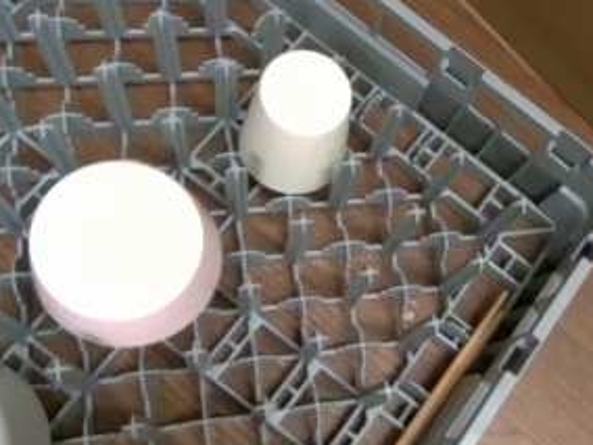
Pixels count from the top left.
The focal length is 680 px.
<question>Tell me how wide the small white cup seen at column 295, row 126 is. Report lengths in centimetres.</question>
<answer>6.1 cm</answer>
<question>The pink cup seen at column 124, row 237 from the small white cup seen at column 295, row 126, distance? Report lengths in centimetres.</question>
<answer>12.2 cm</answer>
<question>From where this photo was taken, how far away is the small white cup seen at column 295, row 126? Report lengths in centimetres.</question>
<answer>41.7 cm</answer>
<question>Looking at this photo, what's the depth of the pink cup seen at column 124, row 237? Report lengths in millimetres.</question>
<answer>400 mm</answer>
